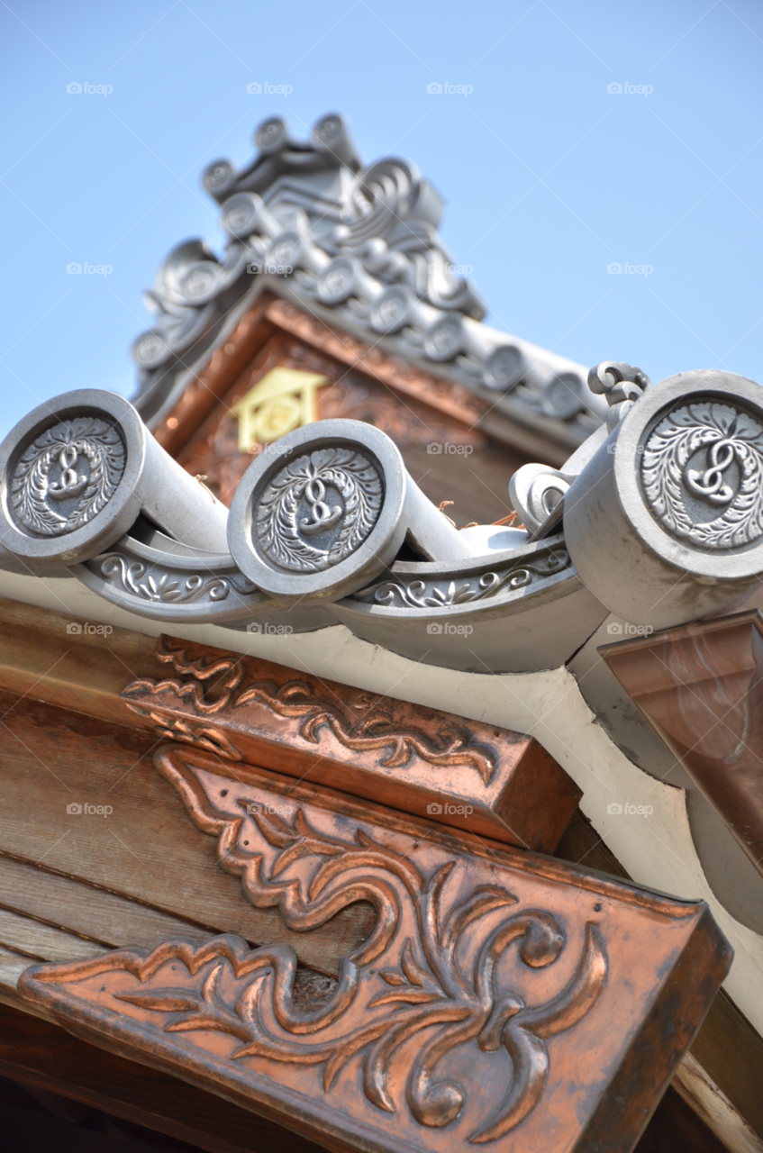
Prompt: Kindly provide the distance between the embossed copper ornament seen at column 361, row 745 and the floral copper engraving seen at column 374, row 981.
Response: 21 cm.

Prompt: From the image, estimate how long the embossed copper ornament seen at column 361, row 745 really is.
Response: 42 cm.

